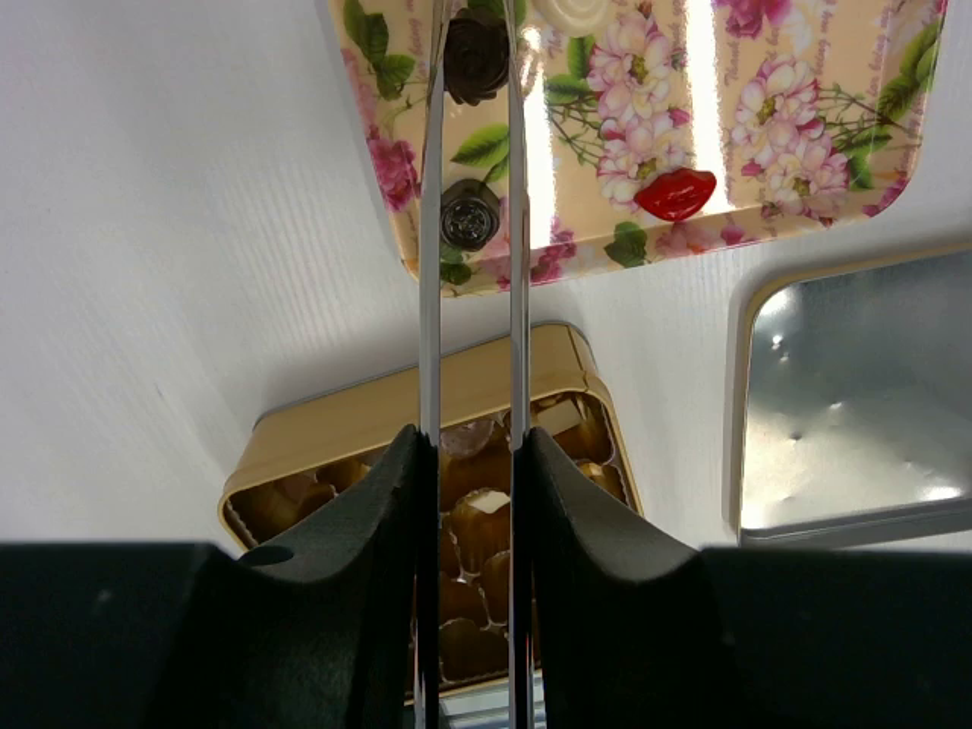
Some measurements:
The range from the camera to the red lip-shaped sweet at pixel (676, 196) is 24.4cm.
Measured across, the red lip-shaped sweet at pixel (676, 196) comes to 2.8cm.
